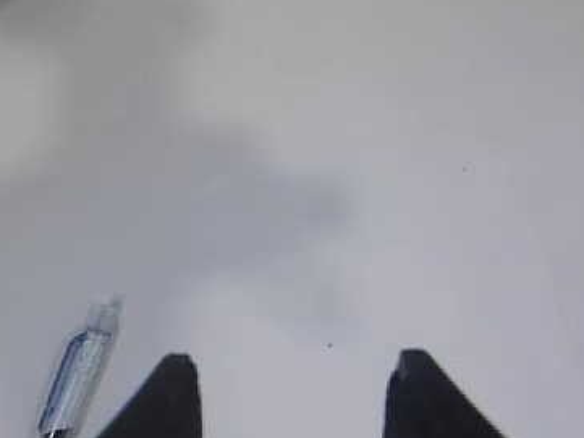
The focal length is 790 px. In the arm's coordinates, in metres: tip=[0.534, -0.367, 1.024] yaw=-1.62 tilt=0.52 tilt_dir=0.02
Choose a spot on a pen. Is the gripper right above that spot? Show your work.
Pen: at (84, 359)
Going straight down, the gripper lands at: (302, 311)
Offset right in the image ≈ -0.094 m
Offset up in the image ≈ -0.020 m
Image right, in the arm's axes = (cos(yaw), sin(yaw)) = (cos(-1.62), sin(-1.62)) = (-0.049, -0.999)
Image up, in the arm's axes = (-sin(yaw), cos(yaw)) = (0.999, -0.049)
Move = offset right × image right + offset up × image up = -0.094 × (-0.049, -0.999) + (-0.020) × (0.999, -0.049) = (-0.015, 0.095) m
Target = tip + move = (0.534, -0.367) + (-0.015, 0.095) = (0.519, -0.272) m
Length of the move = √((-0.015)² + 0.095²) = 0.096 m
Lined up (within 0.02 m)? 0.096 ≥ 0.02, so no
